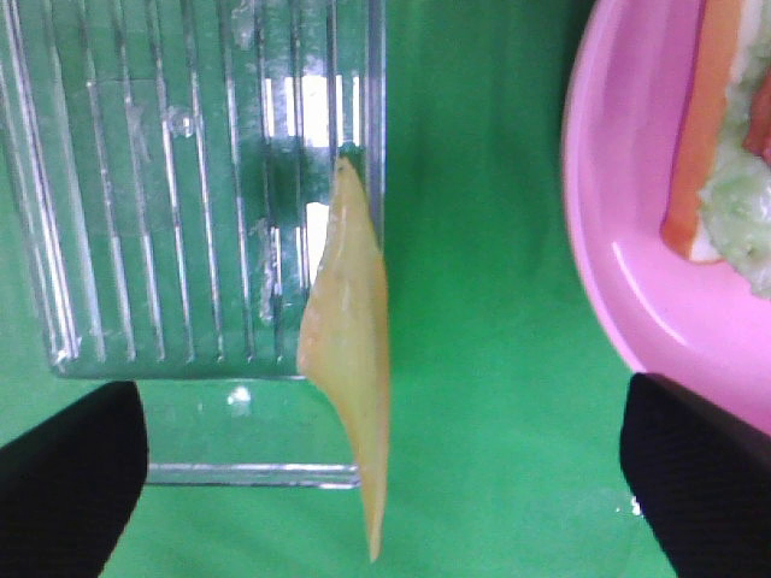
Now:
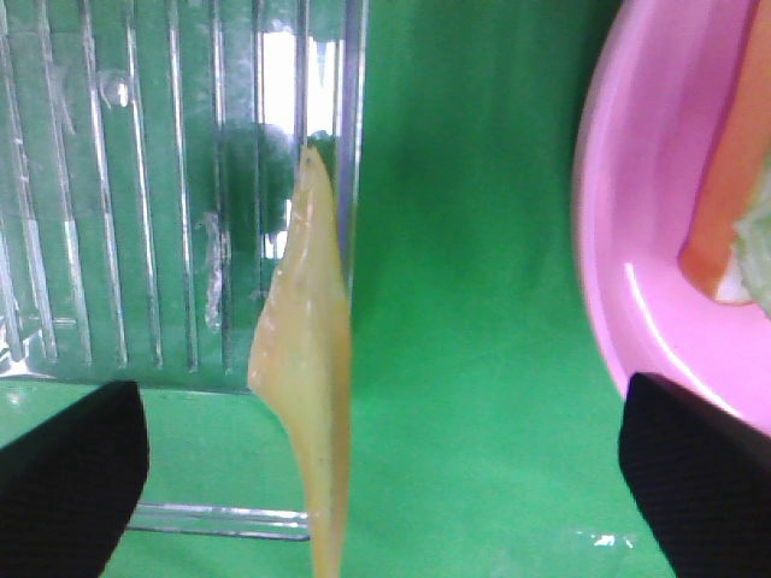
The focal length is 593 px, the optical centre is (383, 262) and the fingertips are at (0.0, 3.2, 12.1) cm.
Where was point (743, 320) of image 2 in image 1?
[717, 278]
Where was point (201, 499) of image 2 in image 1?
[265, 460]
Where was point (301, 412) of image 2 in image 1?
[346, 388]
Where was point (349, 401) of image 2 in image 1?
[388, 375]
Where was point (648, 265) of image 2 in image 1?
[634, 240]
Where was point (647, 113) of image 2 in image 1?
[621, 109]
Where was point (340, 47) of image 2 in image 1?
[363, 73]
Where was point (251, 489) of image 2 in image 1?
[306, 451]
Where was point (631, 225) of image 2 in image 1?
[617, 208]
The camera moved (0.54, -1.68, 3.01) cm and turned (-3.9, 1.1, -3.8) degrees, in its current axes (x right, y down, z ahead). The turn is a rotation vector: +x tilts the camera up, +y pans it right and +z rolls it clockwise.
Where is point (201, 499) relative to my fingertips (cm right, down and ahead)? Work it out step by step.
Same point in image 1: (265, 460)
Lens distortion: small
Corrected for the turn = (265, 460) rotated by (3.9, -1.1, 3.8) degrees = (244, 408)
Parallax in y = 408 - 499 = -91 px
Pixels from centre = 408 - 262 = 146 px
Depth = (focal length * move down - pixels from centre * move ahead) / parallax = (593 * (-1.68) - 146 * 3.01) / (-91) = (-996.24 - 439.46) / (-91) = -1435.7 / (-91) = 15.8 cm
Right of the camera = (x - centre x) * depth / focal length = (201 - 383) * 15.8 / 593 = -4.8 cm
Down from the camera = (y - centre y) * depth / focal length = (499 - 262) * 15.8 / 593 = 6.3 cm
Offset = (right, down, depth) - fingertips = (-4.8, 6.3, 15.8) - (0.0, 3.2, 12.1) = (-4.8, 3.1, 3.7) cm
Between the fingers? no
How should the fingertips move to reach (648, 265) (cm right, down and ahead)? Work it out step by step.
Same point in image 1: (634, 240)
Lens distortion: small
Corrected for the turn = (634, 240) rotated by (3.9, -1.1, 3.8) degrees = (624, 216)
Parallax in y = 216 - 265 = -49 px
Pixels from centre = 216 - 262 = -46 px
Depth = (focal length * move down - pixels from centre * move ahead) / parallax = (593 * (-1.68) - (-46) * 3.01) / (-49) = (-996.24 - (-138.46)) / (-49) = -857.78 / (-49) = 17.5 cm
Right of the camera = (x - centre x) * depth / focal length = (648 - 383) * 17.5 / 593 = 7.8 cm
Down from the camera = (y - centre y) * depth / focal length = (265 - 262) * 17.5 / 593 = 0.1 cm
Offset = (right, down, depth) - fingertips = (7.8, 0.1, 17.5) - (0.0, 3.2, 12.1) = (7.8, -3.1, 5.4) cm
Between the fingers? no
